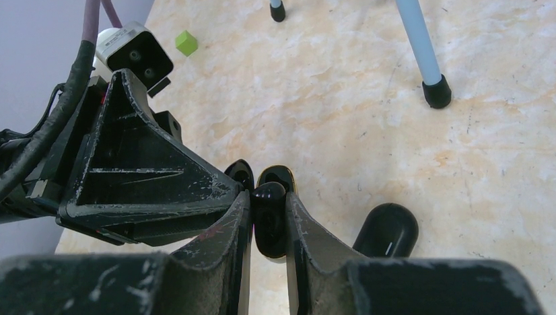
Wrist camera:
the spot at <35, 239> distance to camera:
53.1 cm.
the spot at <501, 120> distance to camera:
22.2 cm.
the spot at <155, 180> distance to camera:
15.6 cm.
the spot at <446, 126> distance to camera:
24.1 cm.
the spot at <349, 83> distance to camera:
30.7 cm.
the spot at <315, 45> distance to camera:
35.2 cm.
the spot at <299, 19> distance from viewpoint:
38.3 cm.
